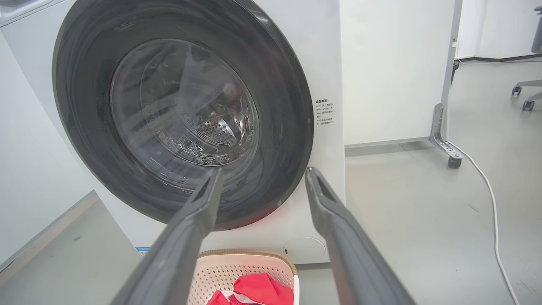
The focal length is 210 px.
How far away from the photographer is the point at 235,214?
47.2cm

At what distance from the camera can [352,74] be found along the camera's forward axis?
91.9cm

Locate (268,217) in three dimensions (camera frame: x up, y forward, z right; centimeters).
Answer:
(-12.1, 51.9, -0.9)

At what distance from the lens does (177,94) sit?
1.395 feet

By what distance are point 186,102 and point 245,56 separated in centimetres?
17.1

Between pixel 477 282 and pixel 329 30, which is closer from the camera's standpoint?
pixel 329 30

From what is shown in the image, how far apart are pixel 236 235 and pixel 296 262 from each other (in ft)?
0.637

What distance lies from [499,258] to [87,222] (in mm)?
1701

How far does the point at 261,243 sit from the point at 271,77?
0.417 metres

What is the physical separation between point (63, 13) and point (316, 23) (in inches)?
17.35

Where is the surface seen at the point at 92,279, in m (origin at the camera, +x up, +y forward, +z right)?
(-0.419, 0.760, -0.683)

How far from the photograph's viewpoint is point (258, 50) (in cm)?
32.7

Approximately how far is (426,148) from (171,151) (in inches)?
48.30

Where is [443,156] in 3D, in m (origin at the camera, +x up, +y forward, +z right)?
(0.060, 1.005, 0.843)

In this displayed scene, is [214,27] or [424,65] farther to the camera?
[424,65]

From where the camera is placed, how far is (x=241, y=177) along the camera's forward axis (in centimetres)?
45.6

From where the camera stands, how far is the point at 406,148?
1148mm

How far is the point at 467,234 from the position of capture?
2.007ft

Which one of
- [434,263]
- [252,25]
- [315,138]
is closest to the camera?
[252,25]

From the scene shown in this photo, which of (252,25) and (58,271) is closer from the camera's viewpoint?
(252,25)

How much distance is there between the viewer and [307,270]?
615 mm

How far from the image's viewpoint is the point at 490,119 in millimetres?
1256

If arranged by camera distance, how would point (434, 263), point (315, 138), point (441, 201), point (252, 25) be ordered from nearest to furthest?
point (252, 25) < point (315, 138) < point (434, 263) < point (441, 201)
